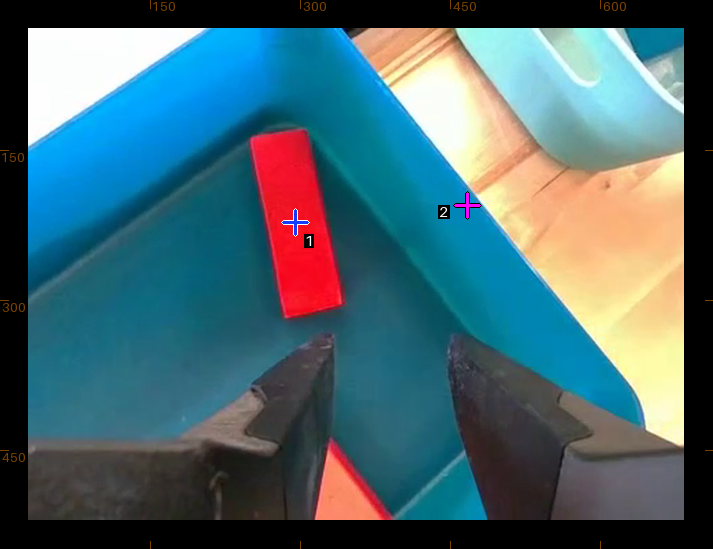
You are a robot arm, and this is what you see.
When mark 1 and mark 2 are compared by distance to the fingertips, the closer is mark 2.
